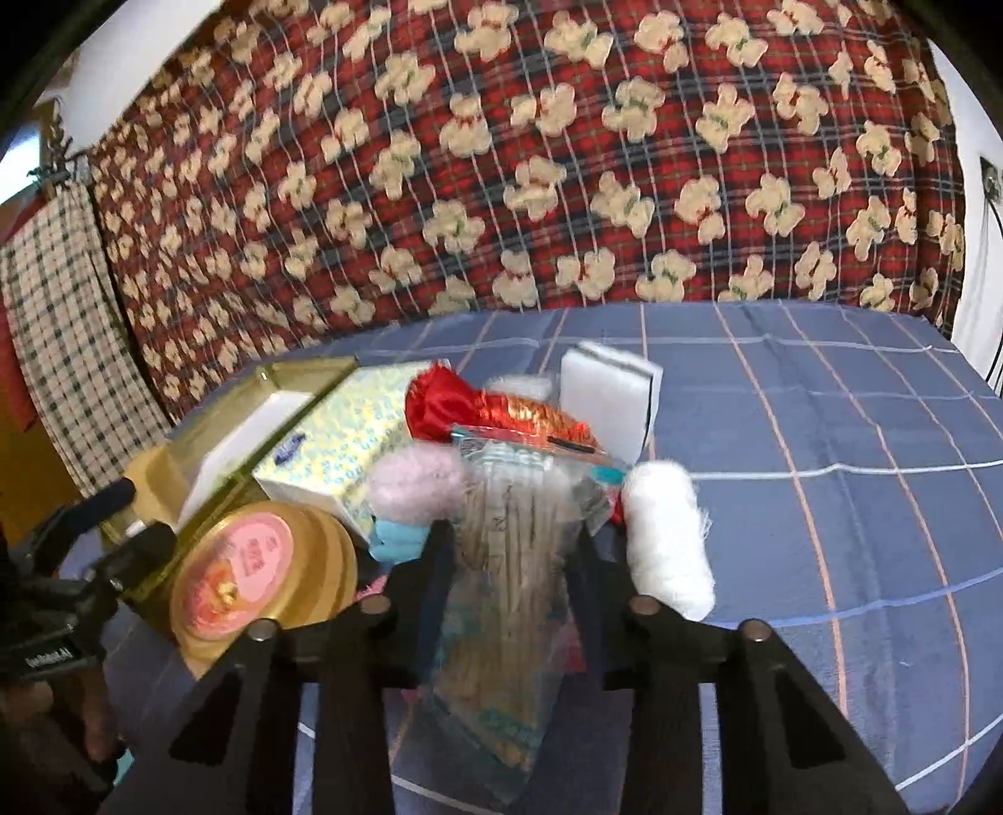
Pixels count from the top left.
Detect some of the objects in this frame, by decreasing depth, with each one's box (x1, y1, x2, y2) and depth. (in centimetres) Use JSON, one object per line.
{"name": "gold tray", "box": [102, 357, 357, 628], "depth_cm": 32.6}
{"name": "white sponge block", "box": [560, 341, 663, 464], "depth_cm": 19.7}
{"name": "floral cardboard box", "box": [253, 362, 431, 541], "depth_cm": 19.2}
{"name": "red shiny wrapped candy", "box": [404, 363, 598, 448], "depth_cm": 15.6}
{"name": "pink fluffy ball", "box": [367, 441, 466, 526], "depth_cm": 15.4}
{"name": "white yarn roll", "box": [622, 460, 715, 621], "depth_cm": 14.6}
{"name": "round gold container", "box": [170, 501, 357, 676], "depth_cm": 13.9}

